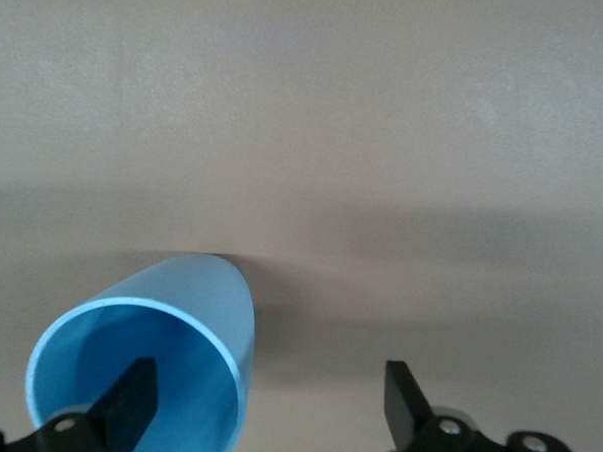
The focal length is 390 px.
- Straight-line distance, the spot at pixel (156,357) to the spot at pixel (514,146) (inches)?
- 9.0 in
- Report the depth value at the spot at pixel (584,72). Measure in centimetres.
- 21.3 cm
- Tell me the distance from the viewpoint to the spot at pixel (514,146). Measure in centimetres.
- 22.1 cm
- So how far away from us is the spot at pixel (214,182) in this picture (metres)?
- 0.225 m
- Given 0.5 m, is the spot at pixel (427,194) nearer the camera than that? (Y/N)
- Y
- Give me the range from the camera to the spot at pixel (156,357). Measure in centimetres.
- 21.0 cm
